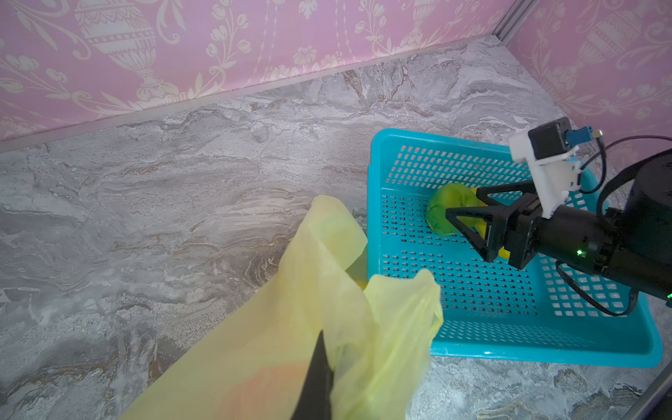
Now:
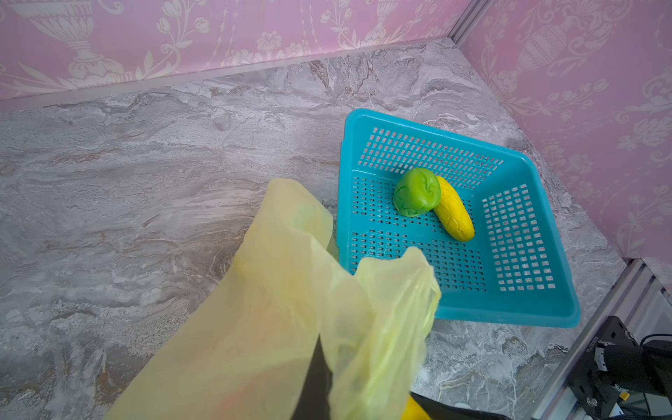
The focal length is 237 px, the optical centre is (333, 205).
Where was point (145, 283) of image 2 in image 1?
[190, 283]
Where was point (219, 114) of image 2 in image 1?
[257, 127]
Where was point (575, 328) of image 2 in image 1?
[653, 368]
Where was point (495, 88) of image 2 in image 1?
[549, 86]
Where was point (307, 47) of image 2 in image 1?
[341, 58]
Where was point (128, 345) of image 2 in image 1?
[175, 338]
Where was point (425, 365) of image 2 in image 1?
[460, 388]
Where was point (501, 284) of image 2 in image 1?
[556, 307]
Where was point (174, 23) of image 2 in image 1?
[220, 47]
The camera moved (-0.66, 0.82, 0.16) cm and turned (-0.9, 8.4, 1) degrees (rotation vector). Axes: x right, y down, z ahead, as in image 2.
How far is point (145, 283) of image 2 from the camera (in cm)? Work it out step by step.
Match in image 1: (190, 283)
Lens distortion: small
Without the rotation = (190, 283) rotated by (0.9, -8.4, -1) degrees = (140, 290)
Shift in y = 290 - 283 = 7 px, too small to triangulate
Depth by eye: about 29.3 cm
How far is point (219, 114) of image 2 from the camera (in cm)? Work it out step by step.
Match in image 1: (257, 127)
Lens distortion: small
Without the rotation = (257, 127) rotated by (0.9, -8.4, -1) degrees = (214, 120)
Shift in y = 120 - 114 = 6 px, too small to triangulate
Depth by eye: about 40.3 cm
